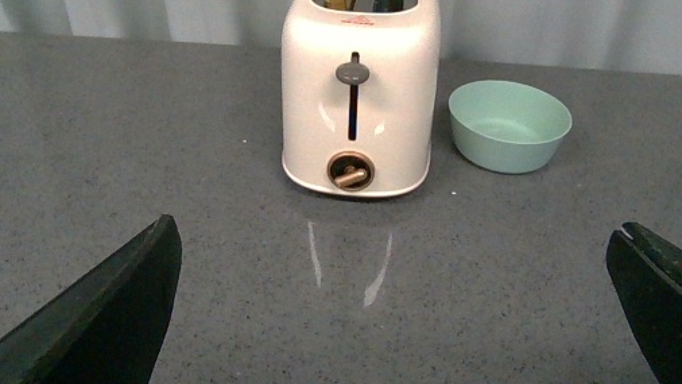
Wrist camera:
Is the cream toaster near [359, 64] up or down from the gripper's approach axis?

Down

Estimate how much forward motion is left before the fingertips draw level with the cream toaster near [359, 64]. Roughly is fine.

0.28 meters

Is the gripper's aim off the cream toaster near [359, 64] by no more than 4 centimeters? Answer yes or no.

No

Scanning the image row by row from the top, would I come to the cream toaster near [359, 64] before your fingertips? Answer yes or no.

Yes

